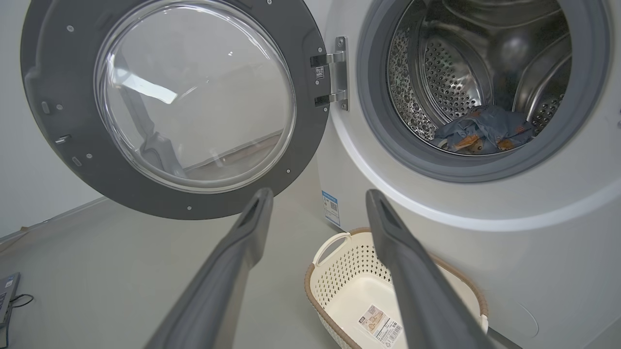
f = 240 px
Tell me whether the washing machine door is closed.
No, it's open.

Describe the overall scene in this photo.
A front-loading washing machine stands with its round door swung open and some crumpled fabric inside the metal drum. A basket with perforated sides sits on the floor below it. Two gripper fingers reach into view from the bottom of the photo.

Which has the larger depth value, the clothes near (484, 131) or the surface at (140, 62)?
clothes near (484, 131)

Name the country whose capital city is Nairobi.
Kenya

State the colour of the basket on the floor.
Cream with a brown rim

